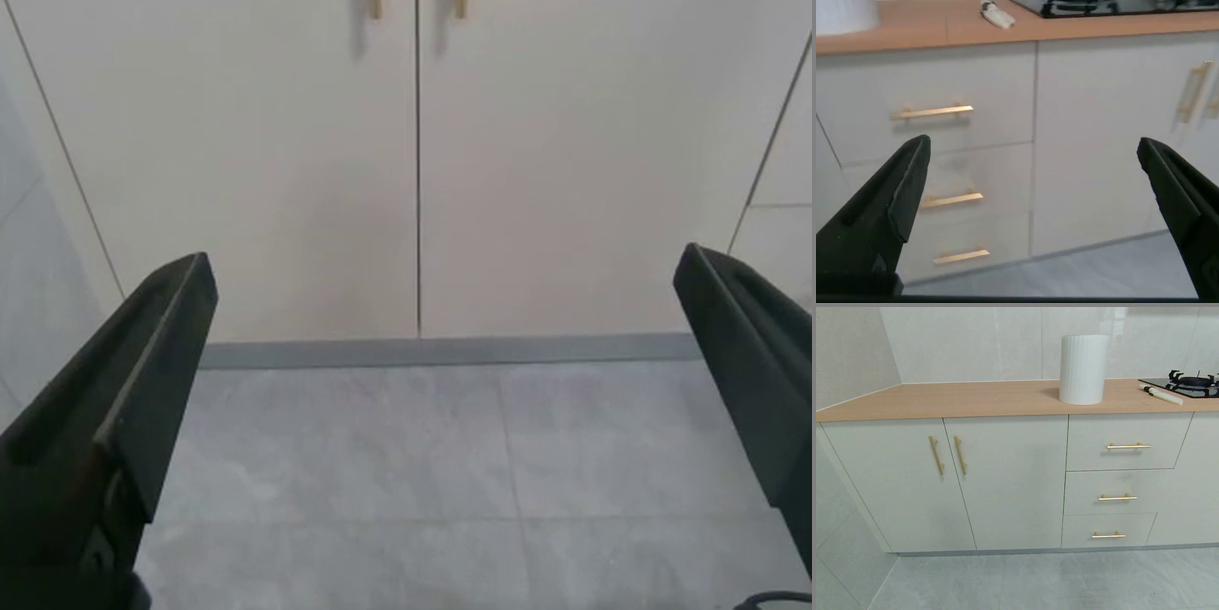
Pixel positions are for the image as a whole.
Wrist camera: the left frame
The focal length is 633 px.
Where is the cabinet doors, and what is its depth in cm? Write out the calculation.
Position in the image: (559, 139)
Edge pixels: (420, 140), (764, 140)
Span in pixels = 764 − 420 = 344 px
Real span ≈ 39.8 cm
Distance = focal length × real span / span in pixels = 633 × 39.8 / 344 = 73.2 cm
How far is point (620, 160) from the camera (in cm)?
73.7
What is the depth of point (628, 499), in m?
0.845
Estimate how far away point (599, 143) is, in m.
0.723
